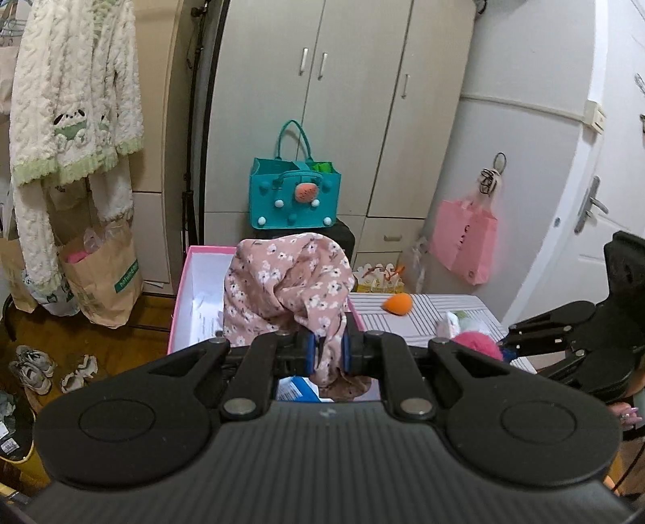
distance from the pink bag at (464, 242) to the surface at (282, 188) is roughly 71.4 cm
In camera coordinates, the brown paper bag at (106, 278) has a depth of 82.8 cm.
The real-world distance between the paper sheet at (206, 321) and the brown paper bag at (106, 278) is approximately 70.9 cm.
In this image, the depth of the pink bag at (464, 242) is roughly 109.0 cm.
